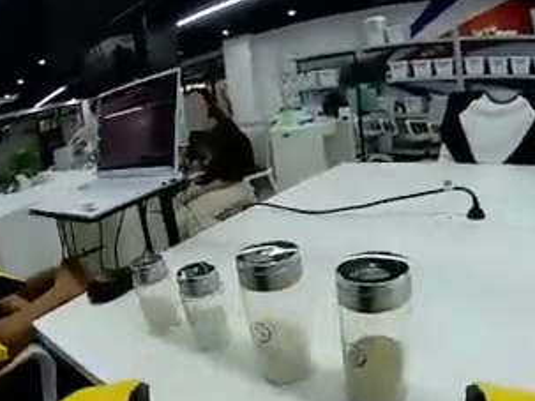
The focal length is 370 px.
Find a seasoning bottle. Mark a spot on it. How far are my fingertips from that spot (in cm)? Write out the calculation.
Where the fingertips would meet: pixel (337, 372), depth ≈ 12.8 cm
Seasoning bottle: pixel (269, 267), depth ≈ 28.7 cm
Ahead = object depth - fingertip depth = 28.7 - 12.8 = 15.9 cm
Right of the fingertips ≈ -4.1 cm
Down from the fingertips ≈ -1.9 cm
Total distance = √(ahead² + right² + down²) = √(15.9² + (-4.1)² + (-1.9)²) = 16.5 cm
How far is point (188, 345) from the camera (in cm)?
39.4
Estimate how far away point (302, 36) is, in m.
5.679
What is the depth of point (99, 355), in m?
0.374
